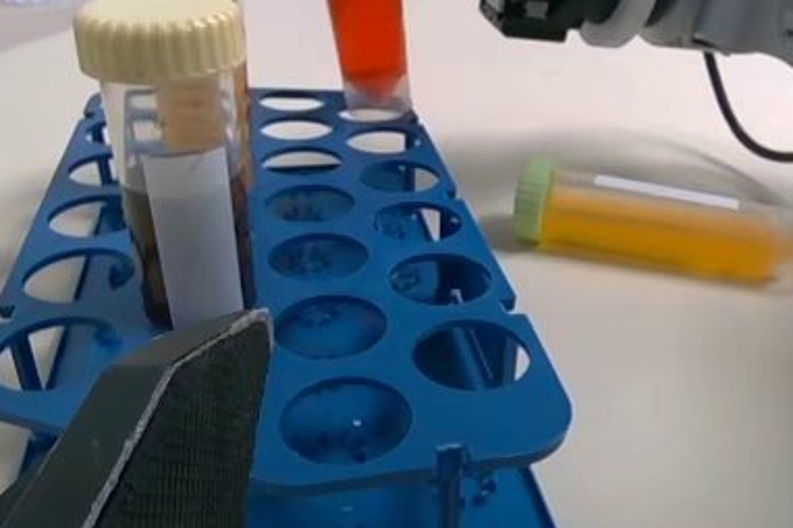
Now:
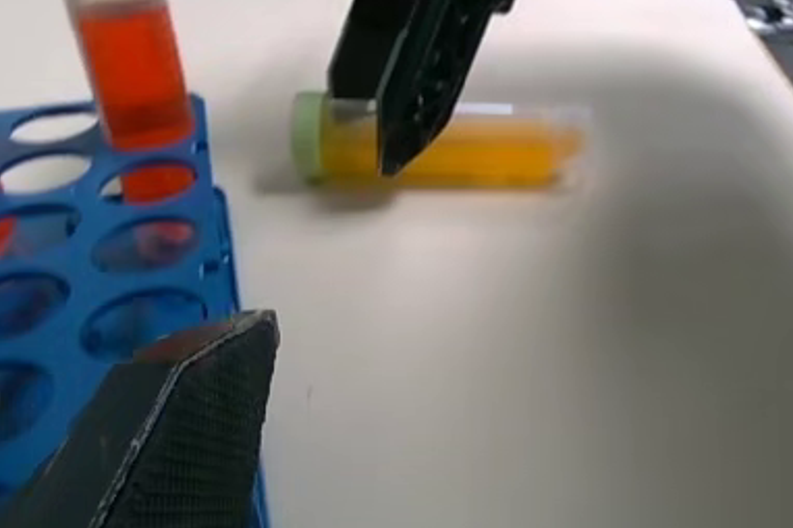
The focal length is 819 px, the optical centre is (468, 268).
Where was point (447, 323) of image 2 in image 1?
[646, 400]
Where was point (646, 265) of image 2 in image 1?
out of view
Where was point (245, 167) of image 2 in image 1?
hidden
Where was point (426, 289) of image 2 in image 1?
[628, 365]
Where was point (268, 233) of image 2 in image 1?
hidden
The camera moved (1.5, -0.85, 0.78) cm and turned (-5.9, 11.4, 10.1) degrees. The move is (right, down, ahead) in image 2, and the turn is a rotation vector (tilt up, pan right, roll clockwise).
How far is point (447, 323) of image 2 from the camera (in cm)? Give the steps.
In image 1: (646, 400)
Lens distortion: small
Corrected for the turn = (646, 400) rotated by (5.9, -11.4, -10.1) degrees = (492, 295)
Parallax in x = 492 - 447 = 45 px
Pixels from centre = 492 - 468 = 24 px
Depth = (focal length × move right - pixels from centre × move ahead) / parallax = (819 × 1.5 - 24 × 0.78) / 45 = (1228.5 - 18.72) / 45 = 1209.78 / 45 = 26.9 cm
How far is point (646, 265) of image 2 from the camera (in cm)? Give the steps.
In image 1: out of view, so can't triangulate
Depth ≈ 29.0 cm
